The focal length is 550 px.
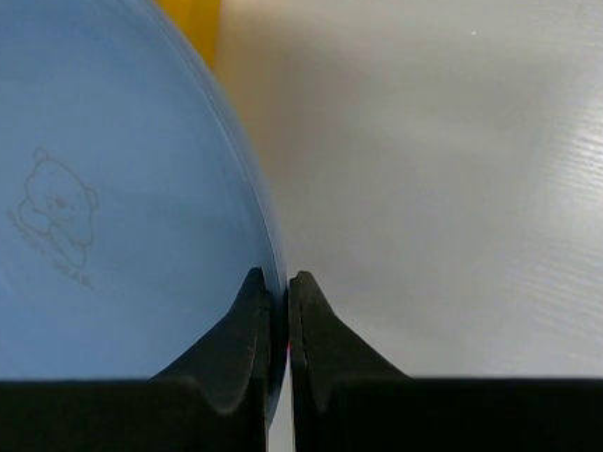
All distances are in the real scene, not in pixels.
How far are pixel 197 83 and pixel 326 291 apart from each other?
20.8 cm

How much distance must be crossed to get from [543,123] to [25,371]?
0.254m

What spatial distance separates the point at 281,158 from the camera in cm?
32.6

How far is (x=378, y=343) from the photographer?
1.052 feet

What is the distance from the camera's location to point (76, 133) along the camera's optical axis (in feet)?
0.555

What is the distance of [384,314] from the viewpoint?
1.038ft

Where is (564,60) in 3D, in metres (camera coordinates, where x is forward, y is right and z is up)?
(0.260, 0.126, 0.079)

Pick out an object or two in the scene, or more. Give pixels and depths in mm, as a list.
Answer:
- blue plate (44, 137): 176 mm

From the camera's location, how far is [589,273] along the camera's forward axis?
0.271 meters

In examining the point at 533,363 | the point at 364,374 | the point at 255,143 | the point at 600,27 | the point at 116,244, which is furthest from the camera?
the point at 255,143

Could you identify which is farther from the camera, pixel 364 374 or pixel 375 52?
pixel 375 52

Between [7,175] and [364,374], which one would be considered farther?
[7,175]

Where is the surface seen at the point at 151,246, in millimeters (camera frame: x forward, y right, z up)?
(172, -47, -7)

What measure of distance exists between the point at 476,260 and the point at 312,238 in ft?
0.304

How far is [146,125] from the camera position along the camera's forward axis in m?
0.156

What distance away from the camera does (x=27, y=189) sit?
0.187 metres

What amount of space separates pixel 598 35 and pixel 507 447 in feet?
0.900

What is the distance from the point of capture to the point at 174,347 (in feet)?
0.593
